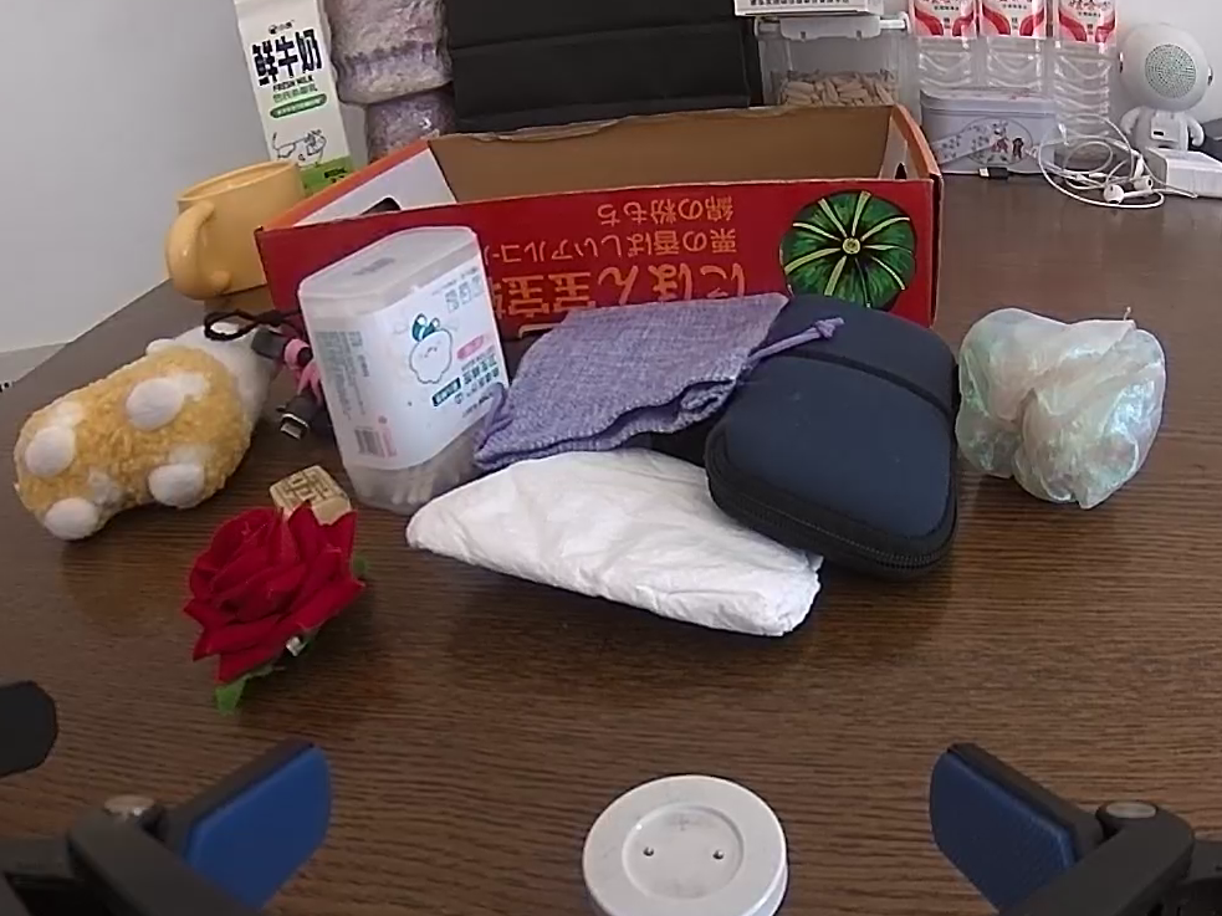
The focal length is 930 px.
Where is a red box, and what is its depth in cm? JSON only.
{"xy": [772, 198], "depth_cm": 36.7}
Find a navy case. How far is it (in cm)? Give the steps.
Location: (834, 439)
Opposite edges: (737, 390), (957, 474)
Span in the image = √((957 − 737)² + (474 − 390)²) = 235 px
Physical span ≈ 6.8 cm
Distance from the camera = focal length × physical span ÷ span in the image = 930 × 6.8 ÷ 235 = 26.9 cm
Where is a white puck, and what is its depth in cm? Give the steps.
Location: (683, 860)
Opposite edges: (583, 867), (787, 867)
Span in the image = 787 − 583 = 204 px
Physical span ≈ 4.0 cm
Distance from the camera = focal length × physical span ÷ span in the image = 930 × 4.0 ÷ 204 = 18.2 cm
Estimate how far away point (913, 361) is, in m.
0.297
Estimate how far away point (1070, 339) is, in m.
0.246
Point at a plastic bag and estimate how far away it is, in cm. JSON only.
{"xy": [1063, 405], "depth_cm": 24.4}
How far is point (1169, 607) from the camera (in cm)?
22.7
